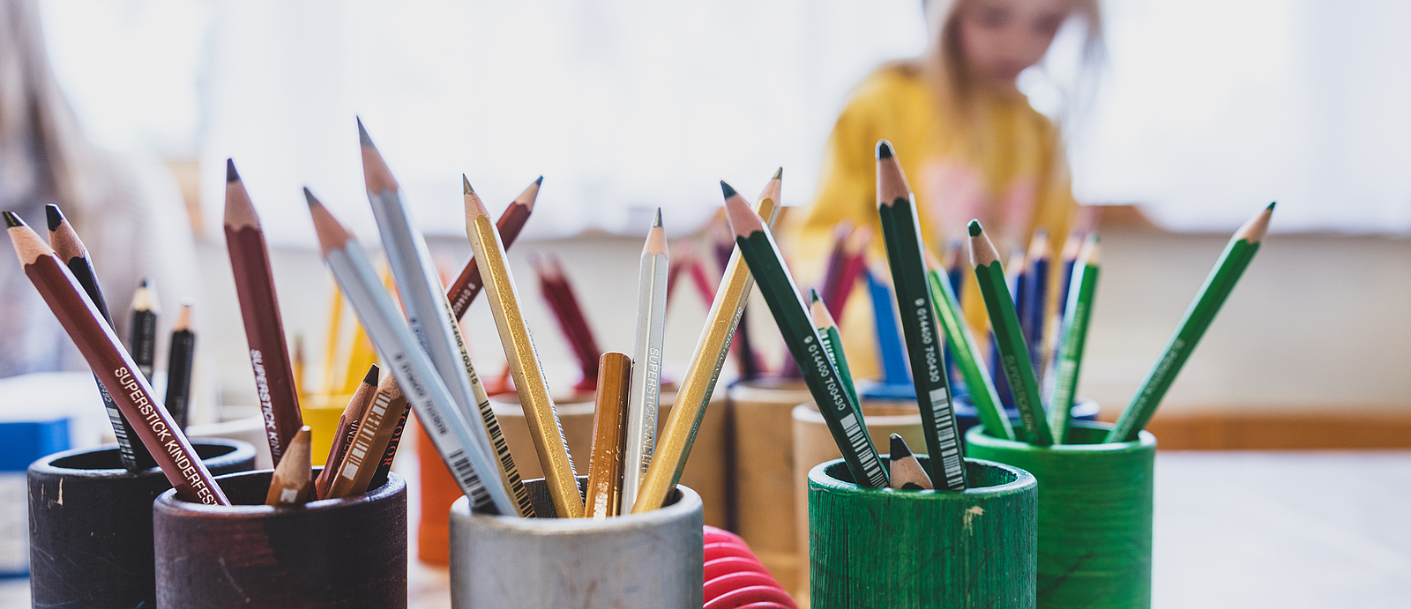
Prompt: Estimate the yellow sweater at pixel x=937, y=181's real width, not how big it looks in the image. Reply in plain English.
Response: In reality, the yellow sweater at pixel x=937, y=181 is 13.1 in wide.

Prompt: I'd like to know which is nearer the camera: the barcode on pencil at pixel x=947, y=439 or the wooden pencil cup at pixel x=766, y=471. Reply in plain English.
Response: Weighing the barcode on pencil at pixel x=947, y=439 against the wooden pencil cup at pixel x=766, y=471 for camera distance, the nearer is the barcode on pencil.

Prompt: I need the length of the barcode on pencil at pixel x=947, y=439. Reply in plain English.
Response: Taking its longest dimension, the barcode on pencil at pixel x=947, y=439 measures about 1.0 in.

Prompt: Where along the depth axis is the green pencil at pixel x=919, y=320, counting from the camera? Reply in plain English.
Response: The scene depth at the green pencil at pixel x=919, y=320 is 10.4 in.

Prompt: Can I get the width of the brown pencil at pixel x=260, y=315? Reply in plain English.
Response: The brown pencil at pixel x=260, y=315 is roughly 0.3 in across.

